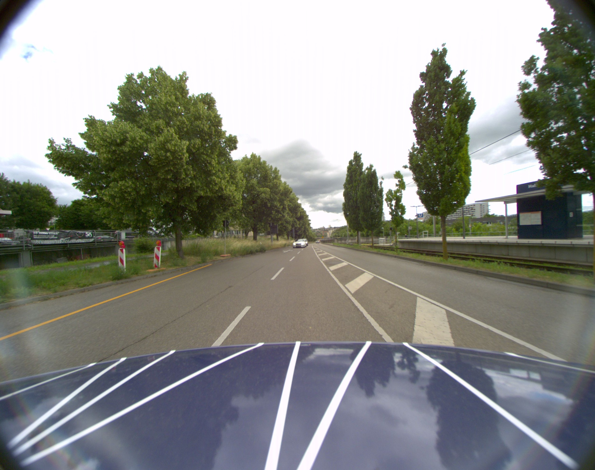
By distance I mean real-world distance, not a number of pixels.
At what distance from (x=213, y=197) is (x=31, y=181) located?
2448 inches

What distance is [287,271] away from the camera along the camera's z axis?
10122 mm

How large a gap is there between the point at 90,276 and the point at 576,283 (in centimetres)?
1815

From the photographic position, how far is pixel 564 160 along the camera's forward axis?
547 cm

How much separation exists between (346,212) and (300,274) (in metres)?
19.0

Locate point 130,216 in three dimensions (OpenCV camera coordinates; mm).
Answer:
(-8312, -1012, 10308)

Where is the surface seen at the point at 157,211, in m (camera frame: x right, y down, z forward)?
(-7.20, -1.34, 10.68)

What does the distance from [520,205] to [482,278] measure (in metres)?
11.6

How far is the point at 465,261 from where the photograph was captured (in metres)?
13.5

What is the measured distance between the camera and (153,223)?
1232cm

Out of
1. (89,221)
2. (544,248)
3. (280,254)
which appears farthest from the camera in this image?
(89,221)

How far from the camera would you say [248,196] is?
26.5 metres

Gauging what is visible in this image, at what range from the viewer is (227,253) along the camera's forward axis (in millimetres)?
17256

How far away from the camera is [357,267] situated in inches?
437

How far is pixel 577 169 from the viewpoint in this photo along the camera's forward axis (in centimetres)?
529

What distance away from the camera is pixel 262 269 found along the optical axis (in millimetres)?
11230

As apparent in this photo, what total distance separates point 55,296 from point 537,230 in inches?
922

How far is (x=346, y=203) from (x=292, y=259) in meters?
15.3

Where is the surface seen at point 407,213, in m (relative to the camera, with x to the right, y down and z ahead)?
(8.55, -1.85, 16.48)

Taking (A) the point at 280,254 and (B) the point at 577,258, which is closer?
(B) the point at 577,258

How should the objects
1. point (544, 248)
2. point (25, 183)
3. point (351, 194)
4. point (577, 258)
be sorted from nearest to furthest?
point (577, 258), point (544, 248), point (351, 194), point (25, 183)

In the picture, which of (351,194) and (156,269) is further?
(351,194)
